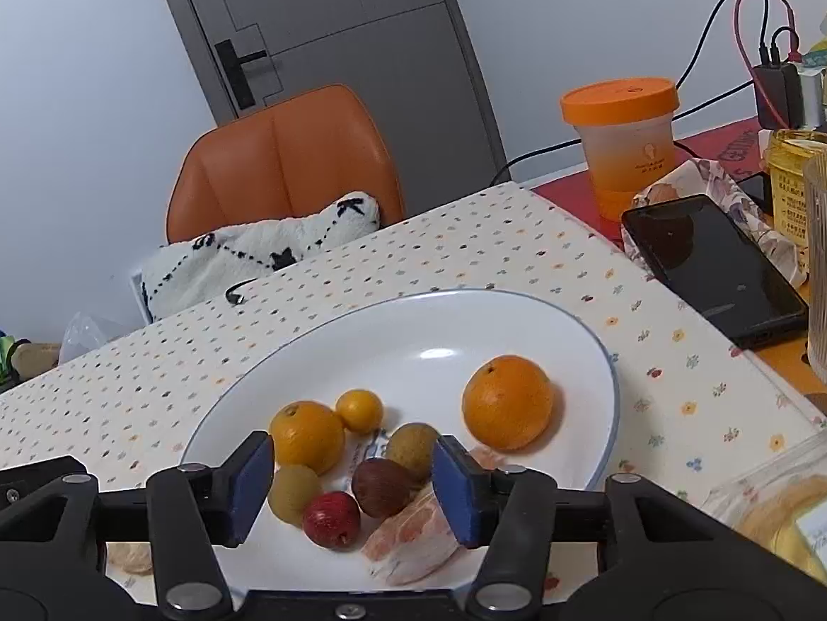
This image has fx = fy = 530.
If you read the photo like a line of Hebrew text, does the orange-lidded cup come before or after the middle?
Answer:
before
If objects in the photo were listed from top to bottom, which of the black phone or the orange-lidded cup would come earlier?
Answer:
the orange-lidded cup
Would the left arm have the shorter reach to the black phone, if arms stood at the photo's left and right edges?
Answer:
no
From the camera's own point of view, is the black phone toward its right or left?
Answer:
right
